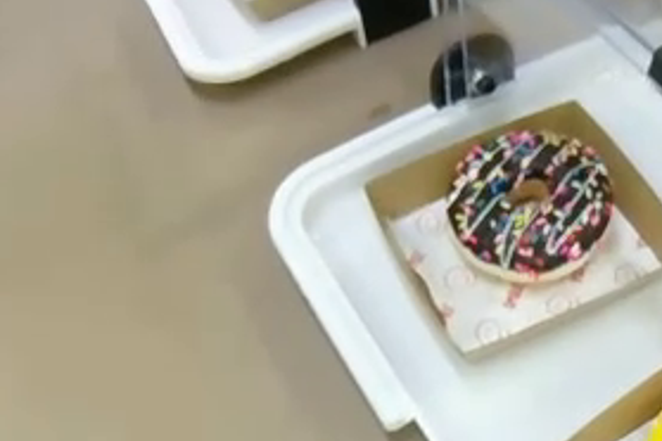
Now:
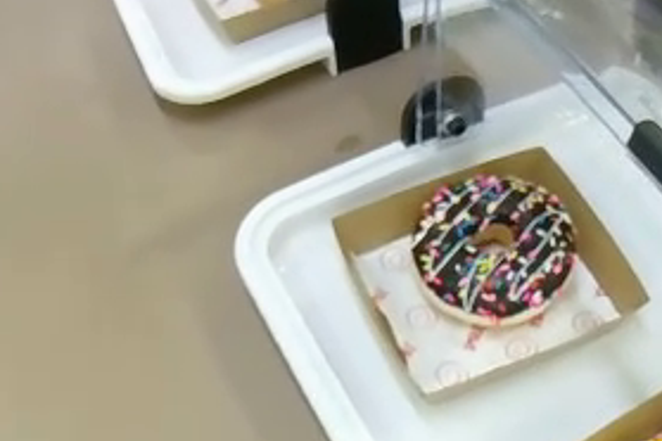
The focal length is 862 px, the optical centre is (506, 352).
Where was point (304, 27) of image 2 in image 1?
[331, 2]
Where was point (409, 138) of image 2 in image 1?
[439, 100]
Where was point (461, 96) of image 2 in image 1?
[489, 54]
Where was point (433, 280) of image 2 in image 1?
[468, 239]
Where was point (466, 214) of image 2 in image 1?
[499, 171]
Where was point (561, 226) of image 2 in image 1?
[597, 177]
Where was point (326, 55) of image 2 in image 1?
[354, 27]
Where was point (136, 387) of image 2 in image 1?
[175, 364]
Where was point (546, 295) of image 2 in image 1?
[585, 247]
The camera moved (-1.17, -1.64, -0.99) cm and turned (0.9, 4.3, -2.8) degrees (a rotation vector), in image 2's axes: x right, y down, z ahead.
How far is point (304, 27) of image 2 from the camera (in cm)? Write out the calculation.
In image 1: (331, 2)
Lens distortion: too large to triangulate
Depth ≈ 59.5 cm
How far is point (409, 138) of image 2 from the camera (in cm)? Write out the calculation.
In image 1: (439, 100)
Lens distortion: too large to triangulate
Depth ≈ 51.8 cm
